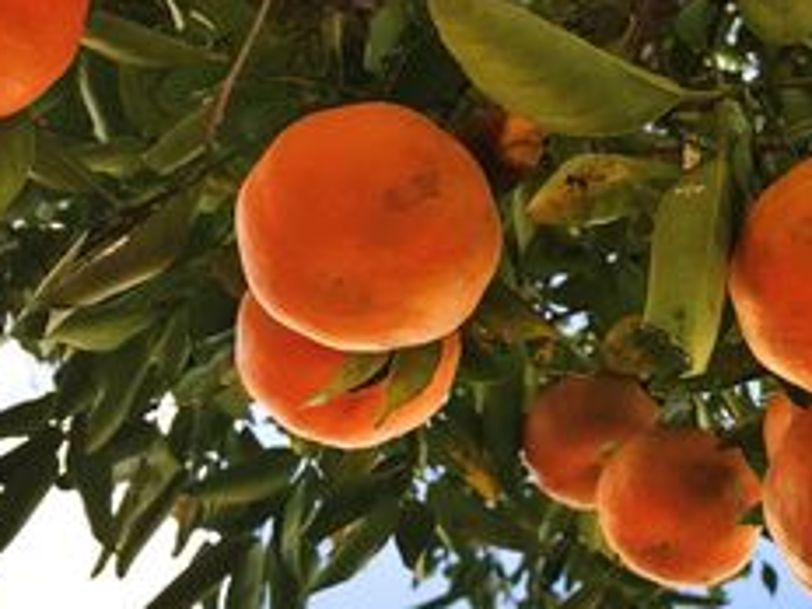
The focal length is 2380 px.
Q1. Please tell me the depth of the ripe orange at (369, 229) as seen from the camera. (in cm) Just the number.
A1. 64.7

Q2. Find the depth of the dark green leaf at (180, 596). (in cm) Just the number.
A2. 94.4

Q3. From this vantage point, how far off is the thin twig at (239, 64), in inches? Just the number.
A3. 25.7

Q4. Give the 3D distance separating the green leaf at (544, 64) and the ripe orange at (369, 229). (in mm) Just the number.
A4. 80

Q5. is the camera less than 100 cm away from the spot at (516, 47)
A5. yes

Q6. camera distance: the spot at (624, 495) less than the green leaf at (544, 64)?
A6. no

